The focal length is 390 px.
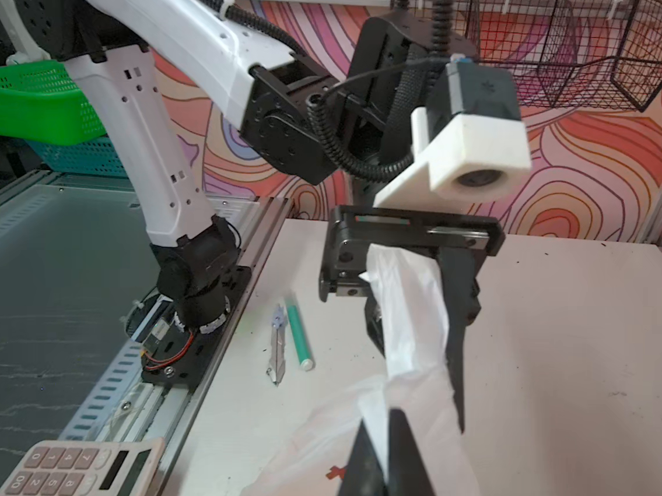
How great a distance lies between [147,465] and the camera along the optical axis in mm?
406

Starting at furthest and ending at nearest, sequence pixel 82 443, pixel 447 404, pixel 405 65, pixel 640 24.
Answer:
1. pixel 640 24
2. pixel 82 443
3. pixel 405 65
4. pixel 447 404

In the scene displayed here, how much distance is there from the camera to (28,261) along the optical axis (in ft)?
2.29

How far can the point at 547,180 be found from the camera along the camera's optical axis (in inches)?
27.39

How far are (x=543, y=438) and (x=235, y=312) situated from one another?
420 mm

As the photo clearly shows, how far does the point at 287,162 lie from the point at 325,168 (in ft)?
0.11

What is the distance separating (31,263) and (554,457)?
788 mm

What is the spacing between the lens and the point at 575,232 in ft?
2.45

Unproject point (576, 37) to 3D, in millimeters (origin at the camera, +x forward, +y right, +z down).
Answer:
(542, 385, -308)

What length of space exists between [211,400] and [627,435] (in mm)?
479

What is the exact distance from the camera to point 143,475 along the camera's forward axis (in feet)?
1.30

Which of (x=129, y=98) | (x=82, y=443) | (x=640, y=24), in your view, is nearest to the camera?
(x=129, y=98)

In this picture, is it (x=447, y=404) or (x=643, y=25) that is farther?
(x=643, y=25)

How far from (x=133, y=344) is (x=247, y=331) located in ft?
0.47

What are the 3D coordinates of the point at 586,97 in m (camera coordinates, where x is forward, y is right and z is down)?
(0.587, 0.430, -0.237)

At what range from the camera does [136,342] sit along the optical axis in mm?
563

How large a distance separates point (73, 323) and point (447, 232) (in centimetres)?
57.0

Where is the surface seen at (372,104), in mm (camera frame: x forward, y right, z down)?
(253, 29, -90)

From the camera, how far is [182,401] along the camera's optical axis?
498 mm

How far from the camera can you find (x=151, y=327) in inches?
22.74

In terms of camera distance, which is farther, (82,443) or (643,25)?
(643,25)

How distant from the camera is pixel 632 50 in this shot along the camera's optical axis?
532 mm

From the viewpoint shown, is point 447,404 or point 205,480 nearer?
point 447,404
